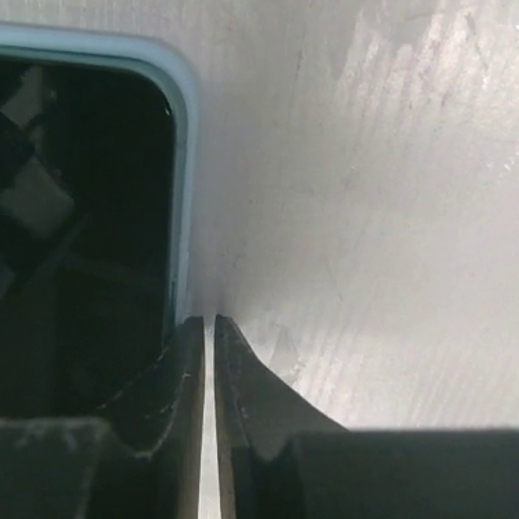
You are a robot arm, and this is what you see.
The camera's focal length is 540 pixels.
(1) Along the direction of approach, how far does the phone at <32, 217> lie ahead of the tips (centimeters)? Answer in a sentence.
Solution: Along the tool axis, the phone at <32, 217> sits beyond the tool tip by 1.1 cm.
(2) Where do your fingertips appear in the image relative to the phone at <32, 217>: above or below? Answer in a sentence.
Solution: In the image, the fingertips are below the phone at <32, 217>.
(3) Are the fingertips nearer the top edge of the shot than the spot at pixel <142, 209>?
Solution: No.
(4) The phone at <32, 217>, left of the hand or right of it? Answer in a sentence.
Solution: To reach the phone at <32, 217>, the hand has to go left.
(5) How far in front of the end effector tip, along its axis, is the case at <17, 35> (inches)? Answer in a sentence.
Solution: The remaining forward travel before the fingers are even with the case at <17, 35> is 1.5 in.
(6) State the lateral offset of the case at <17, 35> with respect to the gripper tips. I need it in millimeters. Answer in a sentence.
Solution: The off-center distance of the case at <17, 35> from the gripper centerline is 44 mm left.
